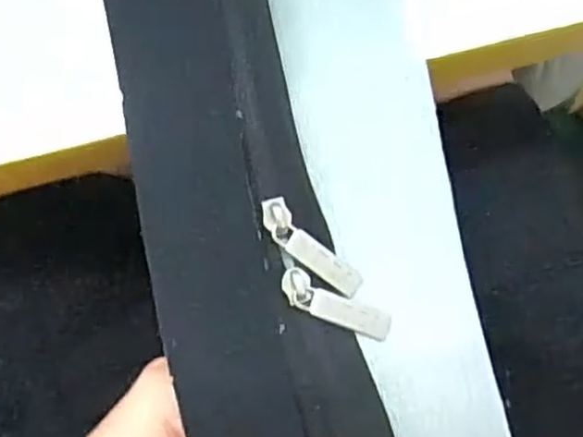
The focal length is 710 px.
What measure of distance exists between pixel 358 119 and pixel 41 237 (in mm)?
245

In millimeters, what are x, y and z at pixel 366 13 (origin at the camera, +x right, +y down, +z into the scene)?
(27, -72, 249)

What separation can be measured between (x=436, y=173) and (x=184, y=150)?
0.090m

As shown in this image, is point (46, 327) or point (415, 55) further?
point (46, 327)

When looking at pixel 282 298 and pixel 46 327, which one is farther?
pixel 46 327

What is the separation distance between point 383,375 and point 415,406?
16 millimetres

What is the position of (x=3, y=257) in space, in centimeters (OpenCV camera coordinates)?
(-16.8, 2.3, 41.6)

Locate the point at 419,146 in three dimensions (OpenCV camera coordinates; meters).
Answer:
(0.046, -0.026, 0.255)

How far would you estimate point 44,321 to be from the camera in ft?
1.379

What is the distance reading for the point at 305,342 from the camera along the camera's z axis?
9.74 inches

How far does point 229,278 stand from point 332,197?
1.83 inches

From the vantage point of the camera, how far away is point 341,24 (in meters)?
0.247

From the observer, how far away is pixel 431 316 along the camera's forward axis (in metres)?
0.261

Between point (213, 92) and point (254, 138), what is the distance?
0.021m

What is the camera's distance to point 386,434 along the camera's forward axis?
0.803 ft

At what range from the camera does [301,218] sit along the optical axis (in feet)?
0.820

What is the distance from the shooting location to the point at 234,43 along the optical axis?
0.803 ft

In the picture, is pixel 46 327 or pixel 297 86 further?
pixel 46 327

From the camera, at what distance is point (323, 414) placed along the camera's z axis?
244 millimetres

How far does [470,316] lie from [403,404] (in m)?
0.041

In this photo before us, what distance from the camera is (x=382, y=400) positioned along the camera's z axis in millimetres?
248
